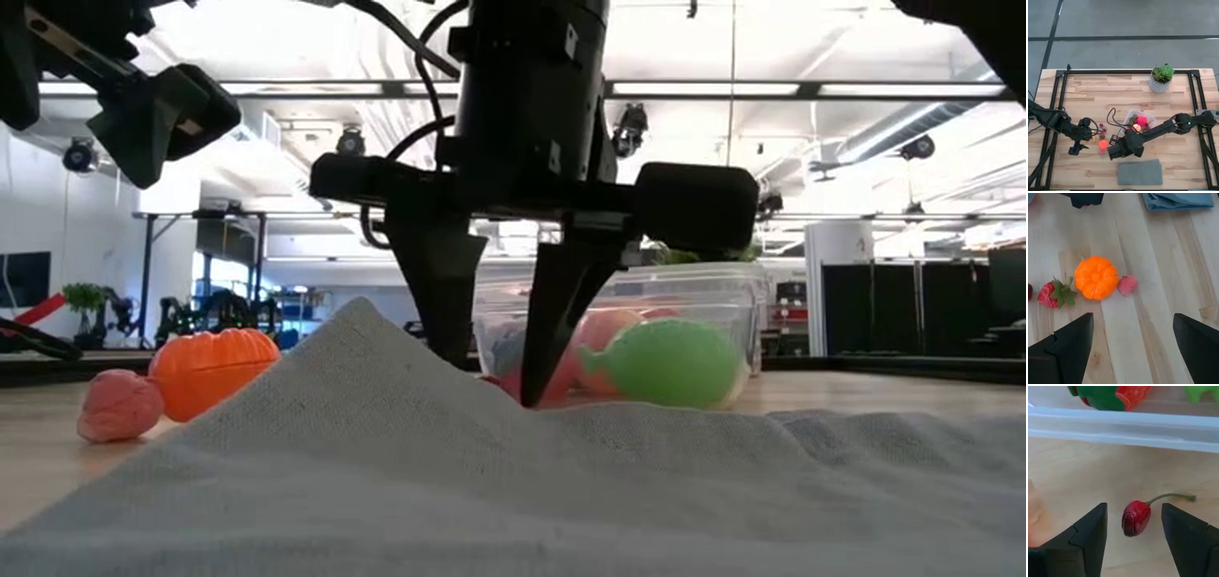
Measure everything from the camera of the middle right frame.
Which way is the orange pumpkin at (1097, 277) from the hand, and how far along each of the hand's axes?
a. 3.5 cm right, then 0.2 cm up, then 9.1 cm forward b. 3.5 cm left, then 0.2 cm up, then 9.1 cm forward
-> b
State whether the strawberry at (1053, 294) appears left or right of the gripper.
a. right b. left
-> b
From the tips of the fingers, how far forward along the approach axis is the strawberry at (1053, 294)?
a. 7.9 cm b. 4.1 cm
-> a
